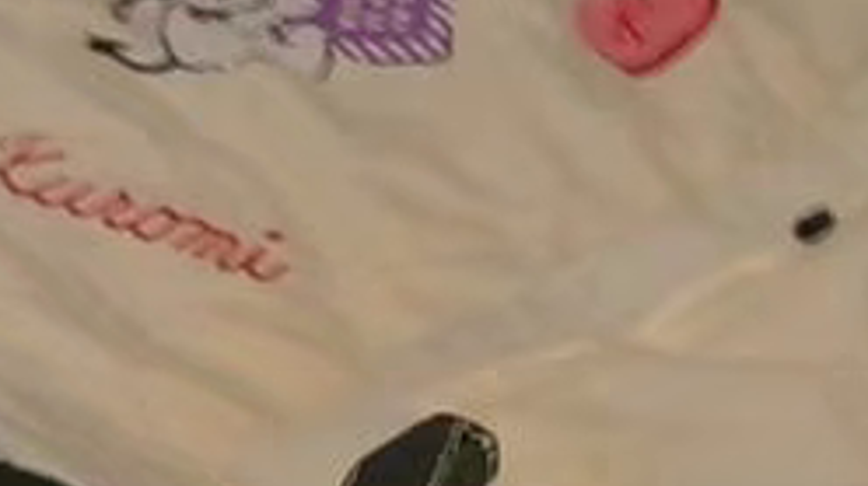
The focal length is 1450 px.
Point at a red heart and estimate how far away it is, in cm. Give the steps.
Pixel: (635, 26)
Edges: (583, 34), (712, 20)
Span in the image = √((712 - 583)² + (34 - 20)²) = 130 px
Physical span ≈ 6.5 cm
Distance = focal length × physical span / span in the image = 1450 × 6.5 / 130 = 72.5 cm
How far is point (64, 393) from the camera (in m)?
0.52
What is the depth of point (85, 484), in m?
0.49
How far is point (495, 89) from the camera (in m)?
0.69
